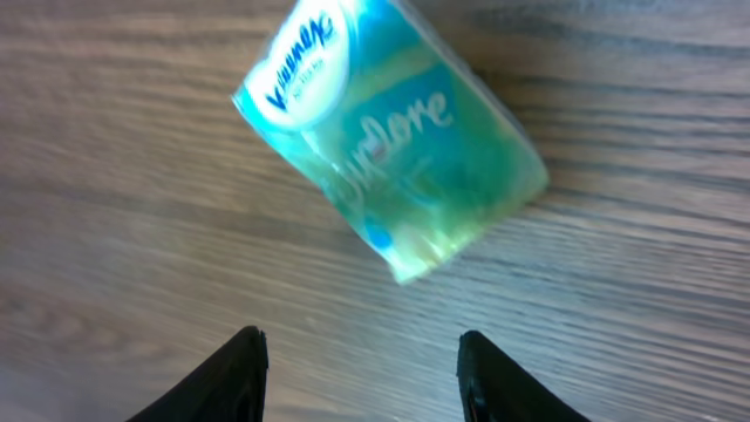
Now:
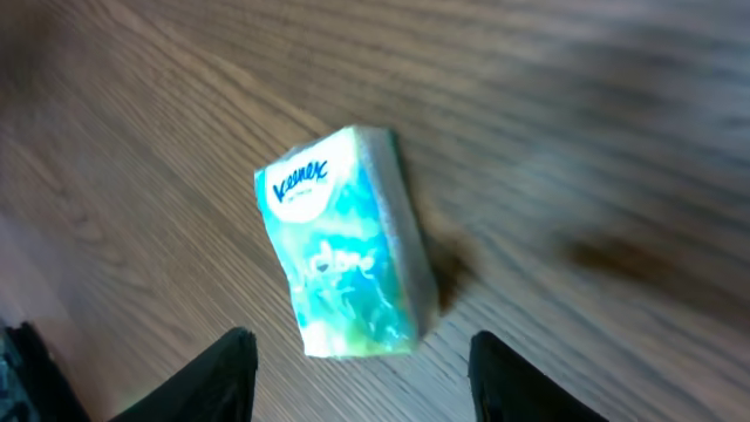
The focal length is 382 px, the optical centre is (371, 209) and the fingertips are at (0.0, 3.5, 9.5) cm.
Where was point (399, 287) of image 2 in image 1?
[488, 110]
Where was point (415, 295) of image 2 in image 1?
[509, 116]
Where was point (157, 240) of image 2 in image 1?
[149, 288]
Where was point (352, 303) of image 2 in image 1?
[435, 177]
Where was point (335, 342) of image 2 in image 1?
[432, 246]
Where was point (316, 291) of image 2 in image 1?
[381, 191]
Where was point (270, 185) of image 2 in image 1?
[260, 99]
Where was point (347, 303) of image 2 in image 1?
[430, 181]
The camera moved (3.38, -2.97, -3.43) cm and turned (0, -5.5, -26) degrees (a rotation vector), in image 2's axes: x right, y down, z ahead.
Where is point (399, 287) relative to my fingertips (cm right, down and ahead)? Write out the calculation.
Same point in image 1: (488, 110)
Lens distortion: small
Without the rotation = (488, 110) rotated by (0, 5.5, 26) degrees = (562, 178)
Shift in x = 562 - 399 = 163 px
Pixels from centre = 562 - 371 = 191 px
Depth = (focal length * move right - pixels from centre * move ahead) / shift = (382 * 3.38 - 191 * (-3.43)) / 163 = (1291.16 - (-655.13)) / 163 = 1946.29 / 163 = 11.9 cm
Right of the camera = (x - centre x) * depth / focal length = (399 - 371) * 11.9 / 382 = 0.9 cm
Down from the camera = (y - centre y) * depth / focal length = (287 - 209) * 11.9 / 382 = 2.4 cm
From the fingertips = (right, down, depth) - fingertips = (0.9, 2.4, 11.9) - (0.0, 3.5, 9.5) = (0.9, -1.1, 2.4) cm
If I closed now, would that point be between the fingertips? no
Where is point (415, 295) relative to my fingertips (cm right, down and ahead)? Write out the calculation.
Same point in image 1: (509, 116)
Lens distortion: small
Without the rotation = (509, 116) rotated by (0, 5.5, 26) degrees = (579, 193)
Shift in x = 579 - 415 = 164 px
Pixels from centre = 579 - 371 = 208 px
Depth = (focal length * move right - pixels from centre * move ahead) / shift = (382 * 3.38 - 208 * (-3.43)) / 164 = (1291.16 - (-713.44)) / 164 = 2004.6 / 164 = 12.2 cm
Right of the camera = (x - centre x) * depth / focal length = (415 - 371) * 12.2 / 382 = 1.4 cm
Down from the camera = (y - centre y) * depth / focal length = (295 - 209) * 12.2 / 382 = 2.7 cm
From the fingertips = (right, down, depth) - fingertips = (1.4, 2.7, 12.2) - (0.0, 3.5, 9.5) = (1.4, -0.8, 2.7) cm
If I closed now, would that point be between the fingertips? no
